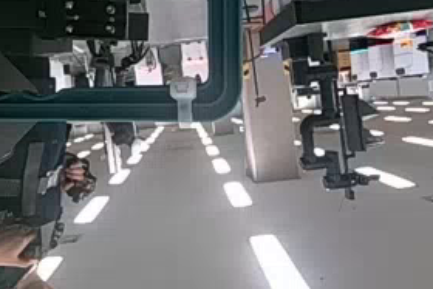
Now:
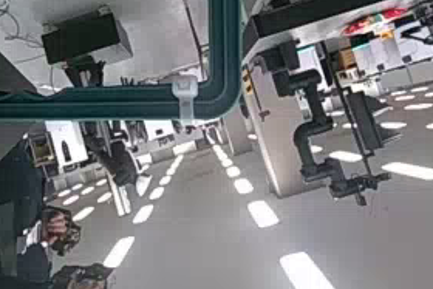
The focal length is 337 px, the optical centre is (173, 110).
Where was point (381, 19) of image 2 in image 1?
[409, 27]
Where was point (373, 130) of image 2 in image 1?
[359, 133]
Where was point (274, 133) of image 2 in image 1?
[262, 120]
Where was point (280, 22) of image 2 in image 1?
[317, 12]
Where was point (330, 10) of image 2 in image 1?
[366, 9]
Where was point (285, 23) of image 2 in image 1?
[321, 15]
